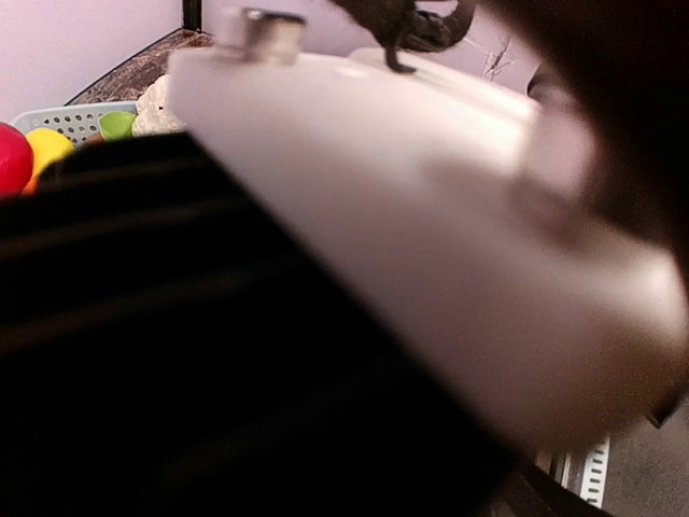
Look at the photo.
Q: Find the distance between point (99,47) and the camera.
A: roughly 45.7 centimetres
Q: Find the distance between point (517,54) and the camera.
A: roughly 50.1 centimetres
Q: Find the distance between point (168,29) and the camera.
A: roughly 59.3 centimetres
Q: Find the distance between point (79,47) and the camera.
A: roughly 41.7 centimetres
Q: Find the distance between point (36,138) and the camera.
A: roughly 27.7 centimetres
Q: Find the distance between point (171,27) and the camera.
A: roughly 59.9 centimetres
